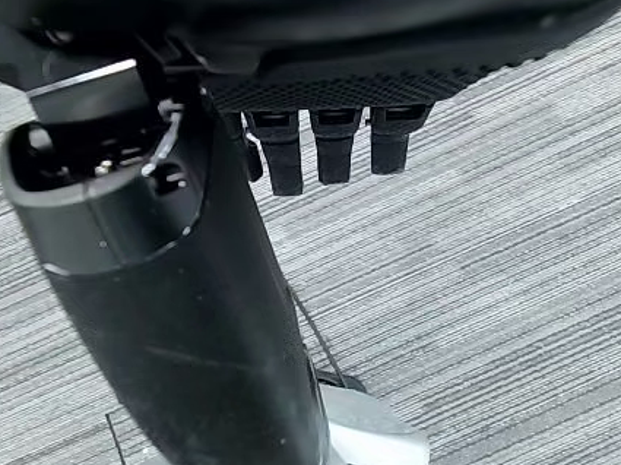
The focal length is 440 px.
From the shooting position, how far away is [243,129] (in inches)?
4.42

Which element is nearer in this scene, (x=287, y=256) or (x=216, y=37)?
(x=216, y=37)

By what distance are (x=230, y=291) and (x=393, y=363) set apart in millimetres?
555

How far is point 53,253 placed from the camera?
0.065 m

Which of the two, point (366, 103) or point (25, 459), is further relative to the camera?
point (25, 459)

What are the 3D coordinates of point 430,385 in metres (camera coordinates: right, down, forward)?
(0.153, 0.197, 0.591)

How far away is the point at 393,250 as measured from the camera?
607 millimetres

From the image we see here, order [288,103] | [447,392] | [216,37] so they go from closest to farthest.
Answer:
[216,37] < [288,103] < [447,392]

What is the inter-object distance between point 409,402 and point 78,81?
0.606 meters

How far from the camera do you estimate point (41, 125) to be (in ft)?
0.203

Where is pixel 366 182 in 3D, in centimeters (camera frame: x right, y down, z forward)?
(7.6, -7.0, 61.8)

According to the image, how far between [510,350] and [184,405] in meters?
0.591

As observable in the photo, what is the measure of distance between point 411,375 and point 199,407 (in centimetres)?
54.9

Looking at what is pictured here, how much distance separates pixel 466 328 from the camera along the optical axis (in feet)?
1.953

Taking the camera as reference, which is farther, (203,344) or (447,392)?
(447,392)

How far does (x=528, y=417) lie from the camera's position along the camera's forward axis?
0.586 m

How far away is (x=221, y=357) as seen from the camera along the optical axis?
3.21 inches

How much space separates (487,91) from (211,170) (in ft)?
2.100

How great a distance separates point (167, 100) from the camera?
6.3 cm

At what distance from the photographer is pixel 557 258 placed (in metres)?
0.599

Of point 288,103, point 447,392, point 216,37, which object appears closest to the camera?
point 216,37

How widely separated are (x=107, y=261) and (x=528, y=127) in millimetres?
656

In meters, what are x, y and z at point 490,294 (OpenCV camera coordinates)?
(0.233, 0.081, 0.598)
